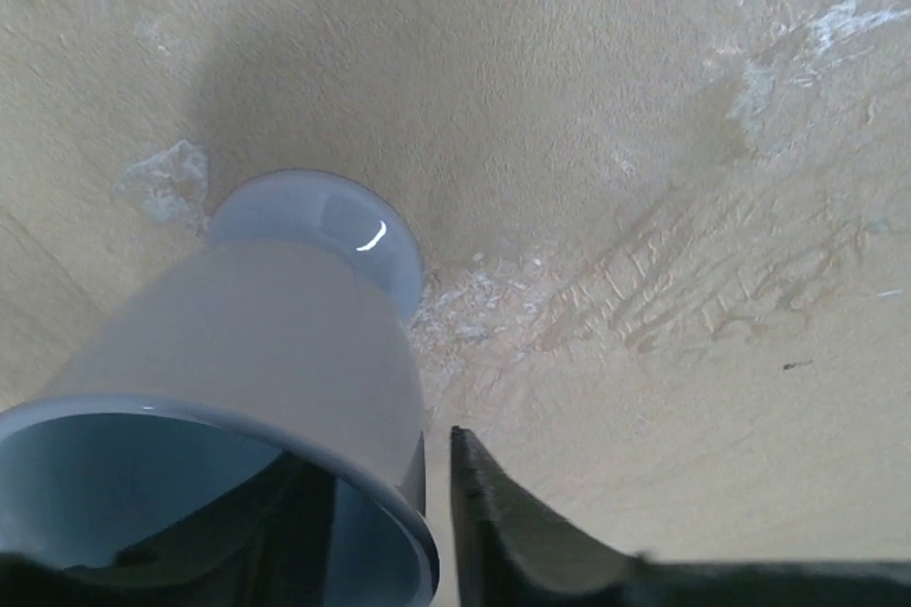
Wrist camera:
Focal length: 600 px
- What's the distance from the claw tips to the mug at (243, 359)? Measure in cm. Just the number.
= 6.2
